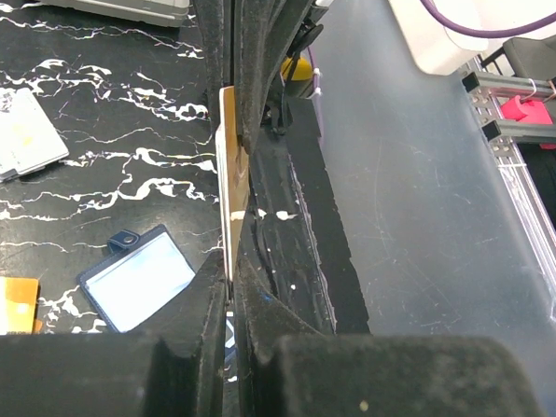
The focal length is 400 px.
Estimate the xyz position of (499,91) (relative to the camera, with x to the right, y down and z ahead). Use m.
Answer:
(0.437, -0.231, 0.849)

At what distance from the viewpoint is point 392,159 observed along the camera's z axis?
649mm

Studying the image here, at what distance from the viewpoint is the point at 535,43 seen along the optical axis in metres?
1.918

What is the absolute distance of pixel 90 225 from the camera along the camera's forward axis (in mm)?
397

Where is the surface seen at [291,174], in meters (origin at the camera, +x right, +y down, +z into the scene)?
(0.017, -0.045, 0.546)

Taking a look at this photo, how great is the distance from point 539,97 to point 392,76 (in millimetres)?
405

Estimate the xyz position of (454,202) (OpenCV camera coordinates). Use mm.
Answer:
(282, -9, 680)

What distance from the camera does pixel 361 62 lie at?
0.706 m

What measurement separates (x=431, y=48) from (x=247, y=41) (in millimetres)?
721

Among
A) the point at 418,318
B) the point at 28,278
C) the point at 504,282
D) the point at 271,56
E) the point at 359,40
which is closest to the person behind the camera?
the point at 271,56

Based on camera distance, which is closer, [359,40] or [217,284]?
[217,284]

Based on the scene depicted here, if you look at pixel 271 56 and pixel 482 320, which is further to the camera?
pixel 482 320

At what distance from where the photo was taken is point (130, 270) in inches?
15.26

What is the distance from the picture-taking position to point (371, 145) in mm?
638

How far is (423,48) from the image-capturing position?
0.755m

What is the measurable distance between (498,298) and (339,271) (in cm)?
29.0

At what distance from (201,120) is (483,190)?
50.5 cm

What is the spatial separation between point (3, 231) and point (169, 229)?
162 millimetres

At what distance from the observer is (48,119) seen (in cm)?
39.9

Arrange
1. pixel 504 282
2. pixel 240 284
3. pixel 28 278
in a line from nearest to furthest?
pixel 240 284 → pixel 28 278 → pixel 504 282

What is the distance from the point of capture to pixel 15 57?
1.388 feet

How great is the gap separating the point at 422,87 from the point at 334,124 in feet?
0.798

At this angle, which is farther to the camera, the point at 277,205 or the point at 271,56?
the point at 277,205
